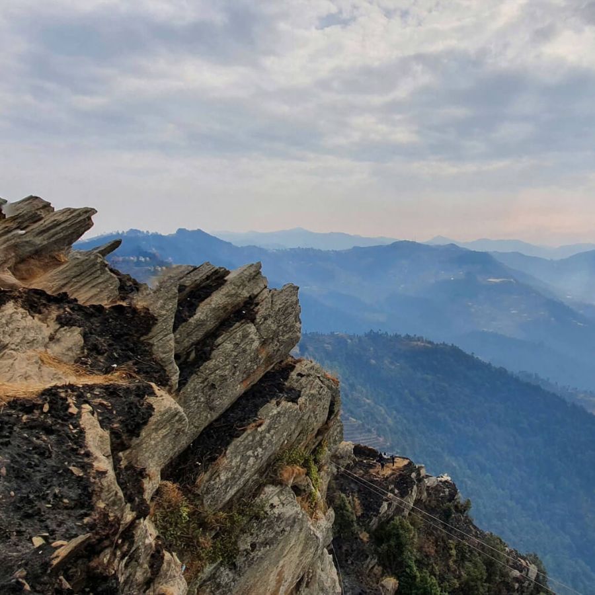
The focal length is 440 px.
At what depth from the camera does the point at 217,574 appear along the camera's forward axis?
487 inches

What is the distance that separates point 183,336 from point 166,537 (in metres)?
6.78

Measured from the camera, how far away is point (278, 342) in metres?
19.0

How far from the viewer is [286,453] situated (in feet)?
53.4

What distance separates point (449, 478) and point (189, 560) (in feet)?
101

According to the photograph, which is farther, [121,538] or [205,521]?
[205,521]

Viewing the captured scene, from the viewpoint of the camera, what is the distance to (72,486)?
325 inches

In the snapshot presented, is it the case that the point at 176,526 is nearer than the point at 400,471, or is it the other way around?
the point at 176,526

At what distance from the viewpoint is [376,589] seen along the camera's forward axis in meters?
21.9

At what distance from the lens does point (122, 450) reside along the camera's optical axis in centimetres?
1036

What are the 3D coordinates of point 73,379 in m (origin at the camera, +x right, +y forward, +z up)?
(-5.77, 11.24, -2.12)

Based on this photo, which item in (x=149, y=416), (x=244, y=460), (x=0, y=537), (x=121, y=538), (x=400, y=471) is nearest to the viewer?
(x=0, y=537)

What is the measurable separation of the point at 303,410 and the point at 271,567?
5.64 m

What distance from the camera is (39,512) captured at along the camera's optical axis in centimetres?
761

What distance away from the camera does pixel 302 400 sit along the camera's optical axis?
699 inches

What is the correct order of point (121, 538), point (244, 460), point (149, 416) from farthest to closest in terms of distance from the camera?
point (244, 460) > point (149, 416) > point (121, 538)

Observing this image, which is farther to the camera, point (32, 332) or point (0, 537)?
point (32, 332)

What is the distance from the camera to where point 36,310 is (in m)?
12.9

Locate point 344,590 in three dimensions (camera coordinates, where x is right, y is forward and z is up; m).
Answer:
(2.30, 21.30, -14.29)

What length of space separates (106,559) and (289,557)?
7924 millimetres

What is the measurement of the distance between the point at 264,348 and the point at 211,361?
9.76 ft

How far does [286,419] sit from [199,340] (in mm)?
4437

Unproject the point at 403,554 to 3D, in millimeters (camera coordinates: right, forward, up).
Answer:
(5785, 23828, -14002)
